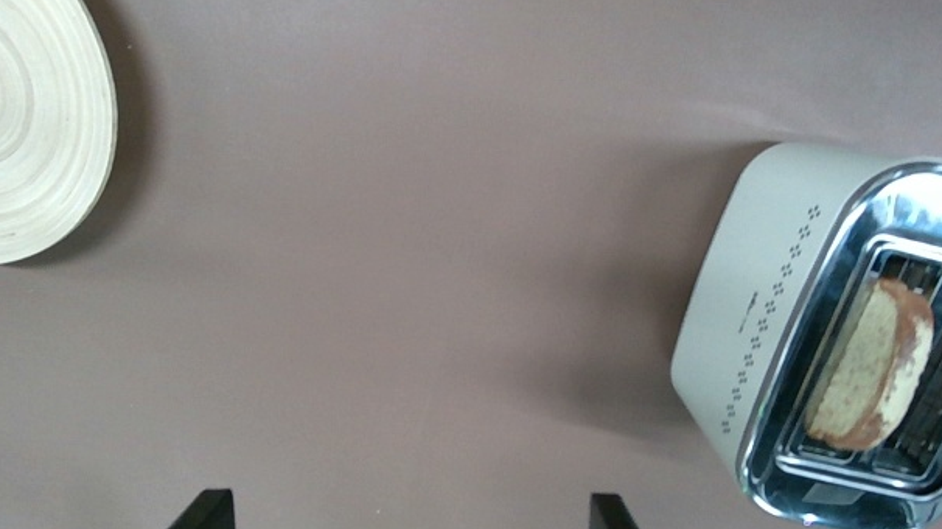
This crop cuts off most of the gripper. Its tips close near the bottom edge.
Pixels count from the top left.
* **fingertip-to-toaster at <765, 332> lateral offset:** 22 centimetres right
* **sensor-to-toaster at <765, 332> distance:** 40 centimetres
